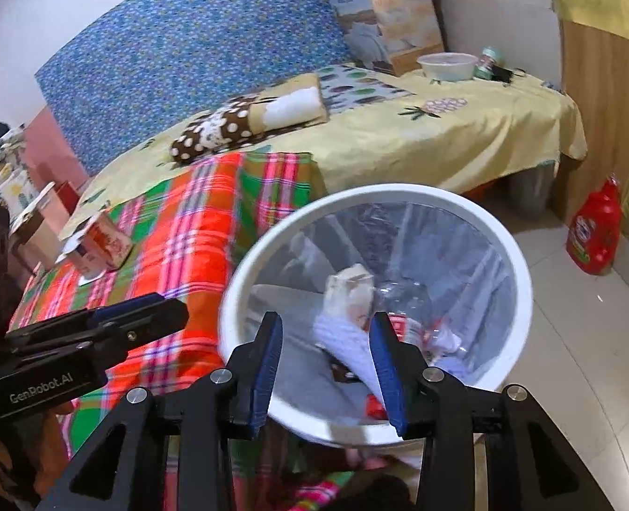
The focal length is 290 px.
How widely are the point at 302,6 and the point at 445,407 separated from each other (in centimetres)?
156.4

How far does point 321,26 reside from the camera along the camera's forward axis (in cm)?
109.4

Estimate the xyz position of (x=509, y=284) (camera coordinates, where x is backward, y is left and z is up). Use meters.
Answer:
(-0.180, -0.146, -0.023)

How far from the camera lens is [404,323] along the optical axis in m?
0.251

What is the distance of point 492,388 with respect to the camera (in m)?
0.125

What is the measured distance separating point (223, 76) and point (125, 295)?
1318 mm

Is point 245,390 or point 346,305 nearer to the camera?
point 245,390

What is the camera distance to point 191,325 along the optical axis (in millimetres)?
225

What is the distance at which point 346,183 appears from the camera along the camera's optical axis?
574 millimetres

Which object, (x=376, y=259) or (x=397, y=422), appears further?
(x=376, y=259)

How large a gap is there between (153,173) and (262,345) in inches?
39.06

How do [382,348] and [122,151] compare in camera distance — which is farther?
[122,151]

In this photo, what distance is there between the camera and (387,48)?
0.878 m

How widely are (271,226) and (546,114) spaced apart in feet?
2.390

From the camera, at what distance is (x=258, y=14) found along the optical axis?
0.998 metres

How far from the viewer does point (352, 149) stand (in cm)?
55.8

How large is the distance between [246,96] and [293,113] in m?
0.729

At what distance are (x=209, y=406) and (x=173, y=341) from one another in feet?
0.595

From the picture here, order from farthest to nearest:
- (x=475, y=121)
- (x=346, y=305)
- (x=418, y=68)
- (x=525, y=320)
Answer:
(x=418, y=68)
(x=475, y=121)
(x=346, y=305)
(x=525, y=320)

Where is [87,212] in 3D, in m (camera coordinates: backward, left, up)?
(-0.869, 0.905, 0.163)

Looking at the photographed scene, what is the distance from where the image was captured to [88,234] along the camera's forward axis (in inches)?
11.34

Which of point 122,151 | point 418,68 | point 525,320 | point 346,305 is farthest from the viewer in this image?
point 122,151

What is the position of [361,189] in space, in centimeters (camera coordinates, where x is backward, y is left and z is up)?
(-29.3, -4.9, 6.9)
